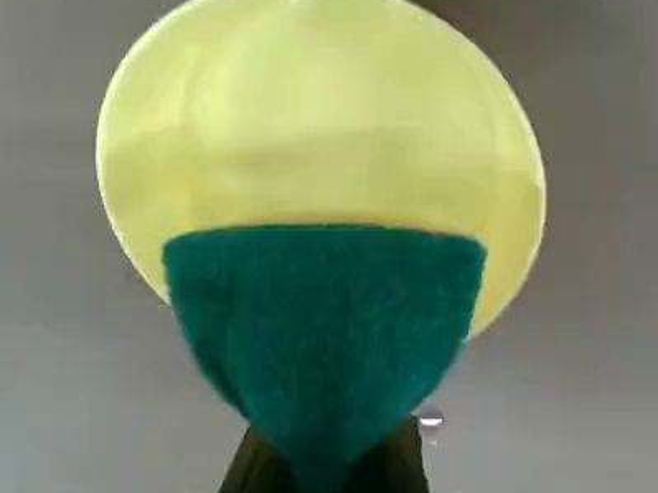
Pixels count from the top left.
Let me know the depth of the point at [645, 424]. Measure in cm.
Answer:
Around 25.6 cm.
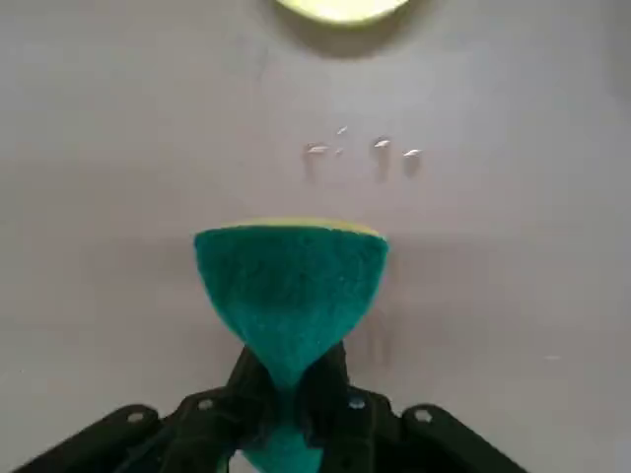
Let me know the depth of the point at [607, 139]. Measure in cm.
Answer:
Around 23.8 cm.
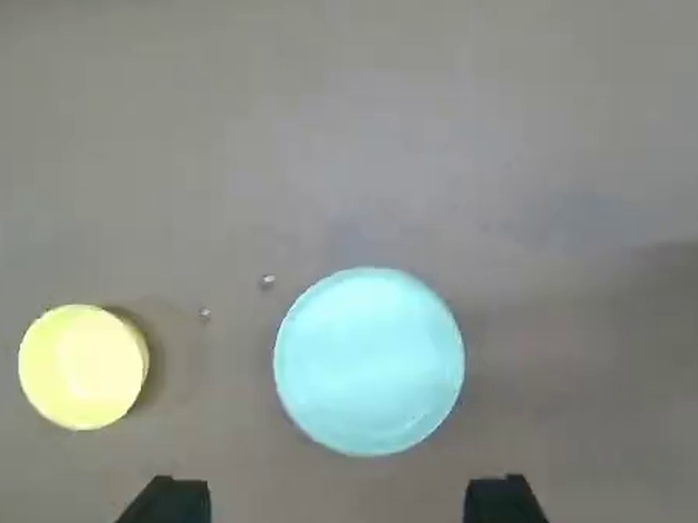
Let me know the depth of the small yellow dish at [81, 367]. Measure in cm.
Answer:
Around 60.7 cm.
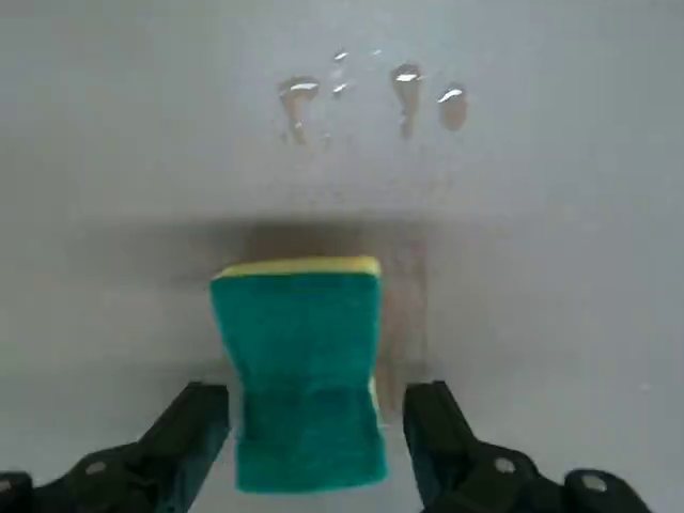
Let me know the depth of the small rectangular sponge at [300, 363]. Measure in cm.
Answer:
Around 16.9 cm.
